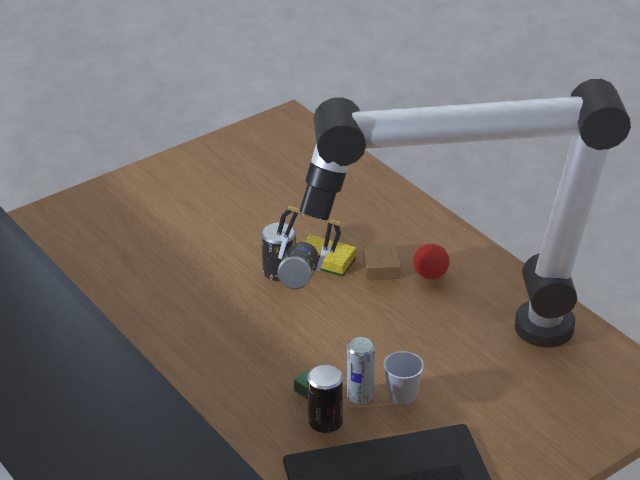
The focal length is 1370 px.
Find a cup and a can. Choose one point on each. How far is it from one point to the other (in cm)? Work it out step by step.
Cup: pixel (403, 376), depth ≈ 268.9 cm
Can: pixel (325, 399), depth ≈ 254.2 cm
Difference in the image plane ≈ 15.6 cm
Depth difference = 268.9 − 254.2 = 14.7 cm
Total distance = √(difference in the image plane² + depth difference²) = √(15.6² + 14.7²) = 21.4 cm
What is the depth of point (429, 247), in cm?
293.9
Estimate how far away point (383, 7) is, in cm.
532.6
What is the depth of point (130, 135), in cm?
461.6
